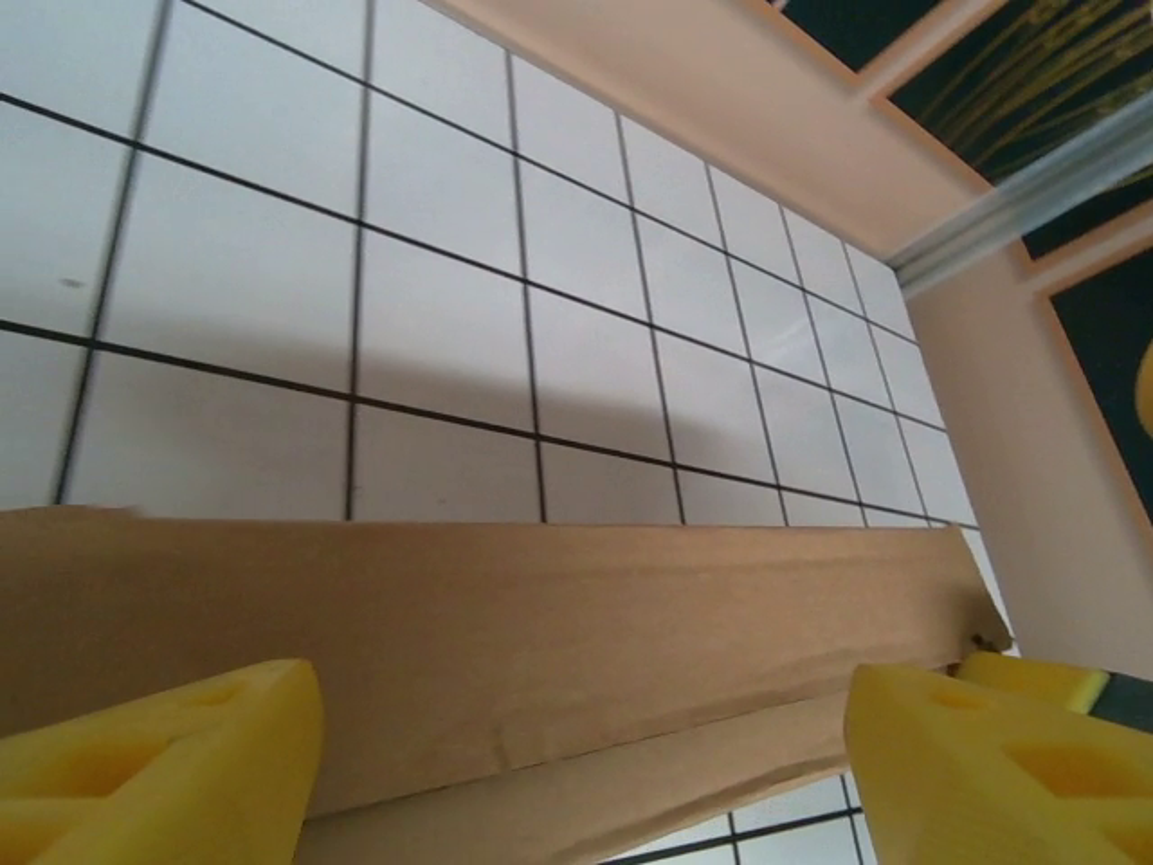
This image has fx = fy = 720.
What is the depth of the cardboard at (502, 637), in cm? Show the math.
Real span ≈ 4.8 cm
Edges: (500, 772), (505, 526)
Span in pixels = √((505 - 500)² + (772 - 526)²) = 246 px
Depth = focal length · real span / span in pixels = 720 · 4.8 / 246 = 14.0 cm
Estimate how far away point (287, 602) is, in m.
0.124
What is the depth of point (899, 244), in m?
0.803
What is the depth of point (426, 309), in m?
0.364
